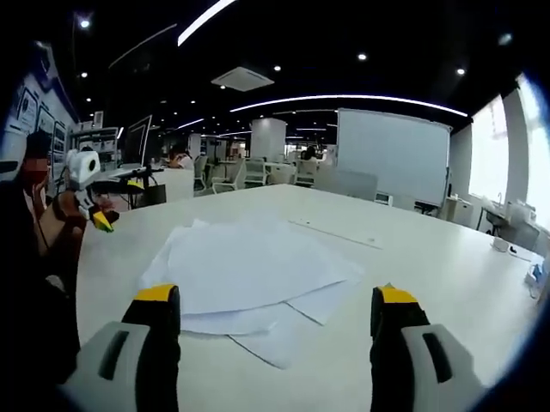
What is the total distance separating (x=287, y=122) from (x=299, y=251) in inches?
209.12

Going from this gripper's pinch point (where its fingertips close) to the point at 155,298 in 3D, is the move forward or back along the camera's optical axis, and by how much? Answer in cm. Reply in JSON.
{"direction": "back", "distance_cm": 5.6}

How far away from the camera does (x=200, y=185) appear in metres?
2.74

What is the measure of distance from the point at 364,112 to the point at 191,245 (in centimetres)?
131.9

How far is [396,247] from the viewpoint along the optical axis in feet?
1.29

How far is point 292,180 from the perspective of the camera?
3876mm

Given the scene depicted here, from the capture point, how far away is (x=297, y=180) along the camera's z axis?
3.83 metres

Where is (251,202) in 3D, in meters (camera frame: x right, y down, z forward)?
(-0.099, -0.026, 0.742)

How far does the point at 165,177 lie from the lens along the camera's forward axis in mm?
1816

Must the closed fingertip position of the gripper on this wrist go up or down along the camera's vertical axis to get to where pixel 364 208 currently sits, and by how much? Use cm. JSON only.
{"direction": "up", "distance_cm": 5.7}

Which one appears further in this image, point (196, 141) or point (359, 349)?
point (196, 141)

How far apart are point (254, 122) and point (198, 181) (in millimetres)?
2835

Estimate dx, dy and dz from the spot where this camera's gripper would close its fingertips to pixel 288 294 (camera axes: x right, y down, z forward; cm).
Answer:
(0.7, 7.0, 11.3)

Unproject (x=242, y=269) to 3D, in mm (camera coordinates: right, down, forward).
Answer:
(-56, 105, 294)

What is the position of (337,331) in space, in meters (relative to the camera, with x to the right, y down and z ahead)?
(0.076, 0.152, 0.176)

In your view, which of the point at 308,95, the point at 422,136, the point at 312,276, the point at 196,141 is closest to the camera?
the point at 312,276

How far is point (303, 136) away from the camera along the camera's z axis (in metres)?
4.85

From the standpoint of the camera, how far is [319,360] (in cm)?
13.8

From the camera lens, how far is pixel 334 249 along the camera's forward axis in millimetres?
387

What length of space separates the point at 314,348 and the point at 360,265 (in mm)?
216

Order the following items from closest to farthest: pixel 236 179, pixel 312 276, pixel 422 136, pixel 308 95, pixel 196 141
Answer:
pixel 312 276 < pixel 422 136 < pixel 236 179 < pixel 308 95 < pixel 196 141

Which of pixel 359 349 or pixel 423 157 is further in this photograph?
pixel 423 157

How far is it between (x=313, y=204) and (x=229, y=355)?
68.6 centimetres

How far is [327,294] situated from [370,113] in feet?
4.18

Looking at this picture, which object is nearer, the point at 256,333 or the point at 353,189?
the point at 256,333

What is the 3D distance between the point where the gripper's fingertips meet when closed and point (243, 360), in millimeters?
111

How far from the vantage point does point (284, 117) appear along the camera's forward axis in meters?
4.93
